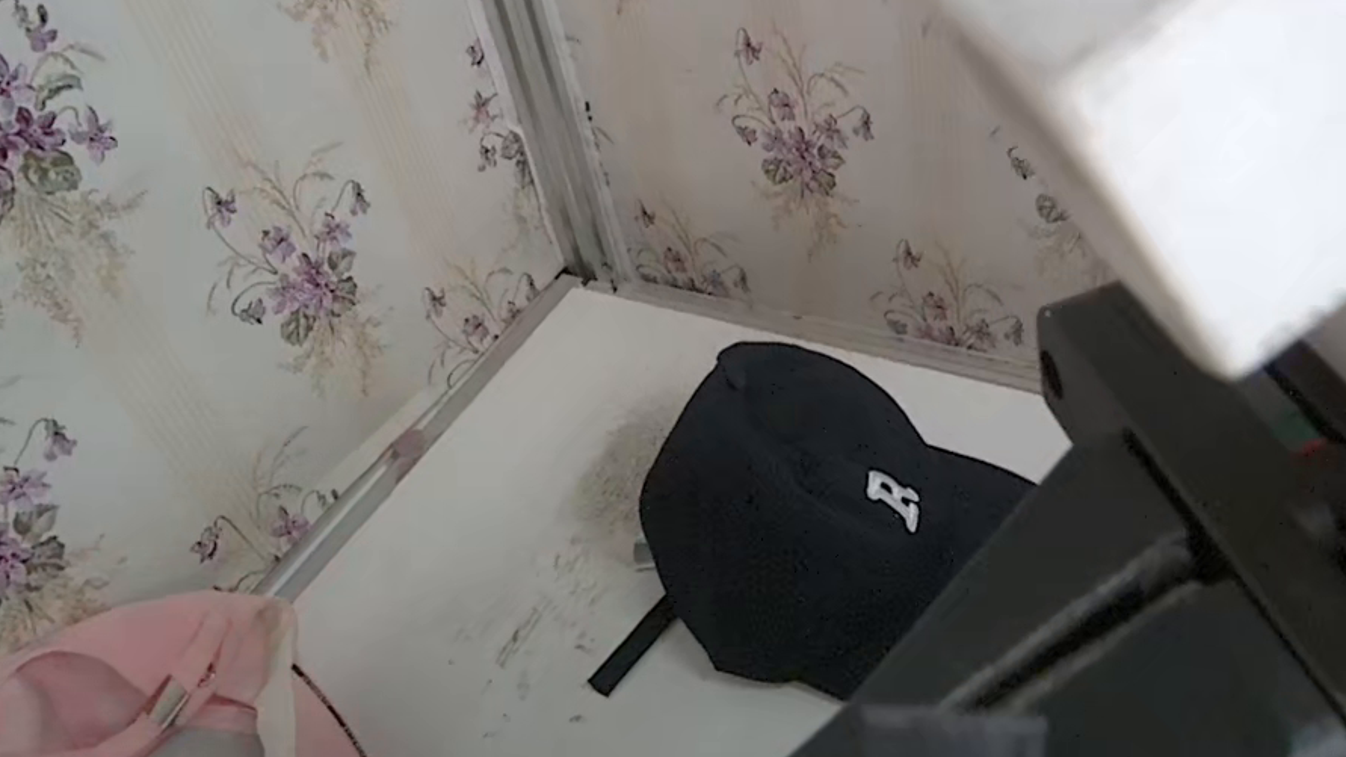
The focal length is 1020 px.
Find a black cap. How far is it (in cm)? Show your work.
Position in the image: (818, 523)
Endpoints: (716, 664), (890, 397)
Span in the image = sqrt((890 - 716)**2 + (664 - 397)**2) = 319 px
True span ~ 17.1 cm
Distance = focal length * true span / span in the image = 1020 * 17.1 / 319 = 54.7 cm
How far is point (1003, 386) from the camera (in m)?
0.703
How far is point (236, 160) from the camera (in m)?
0.615
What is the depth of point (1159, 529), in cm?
11.5
